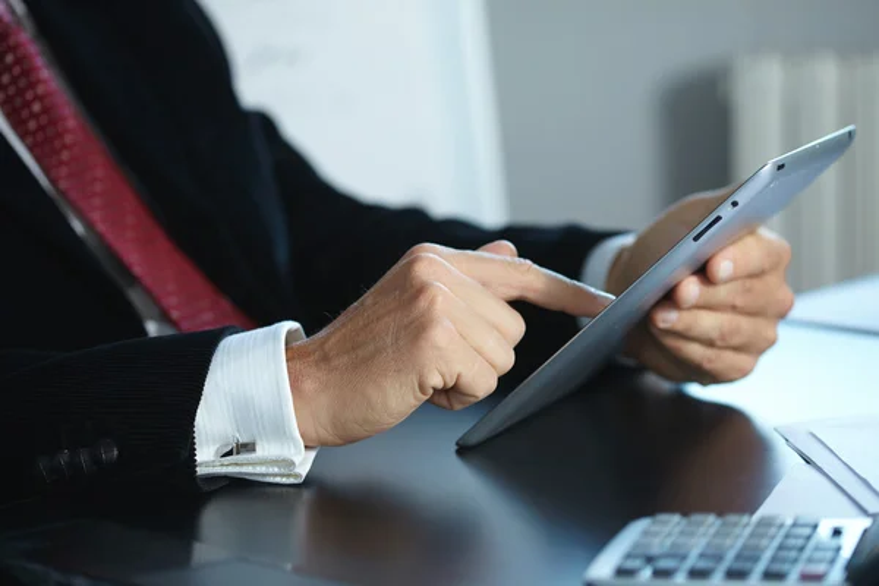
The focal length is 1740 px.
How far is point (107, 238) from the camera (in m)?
1.119
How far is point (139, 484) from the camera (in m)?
0.812
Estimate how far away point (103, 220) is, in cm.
112.7
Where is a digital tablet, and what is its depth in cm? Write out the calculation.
Location: (665, 279)
Endpoints: (460, 446), (853, 126)
Span in pixels = sqrt((853 - 460)^2 + (446 - 126)^2) = 507 px
Actual span ≈ 23.7 cm
Depth = focal length * actual span / span in pixels = 1740 * 23.7 / 507 = 81.3 cm
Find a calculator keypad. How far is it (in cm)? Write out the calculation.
Location: (731, 550)
Endpoints: (620, 561), (840, 547)
Span in pixels = sqrt((840 - 620)^2 + (561 - 547)^2) = 220 px
Actual span ≈ 8.0 cm
Depth = focal length * actual span / span in pixels = 1740 * 8.0 / 220 = 63.3 cm
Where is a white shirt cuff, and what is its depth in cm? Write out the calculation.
Location: (251, 410)
Endpoints: (249, 479), (255, 330)
Span in pixels = sqrt((255 - 249)^2 + (479 - 330)^2) = 149 px
Actual span ≈ 7.0 cm
Depth = focal length * actual span / span in pixels = 1740 * 7.0 / 149 = 81.7 cm
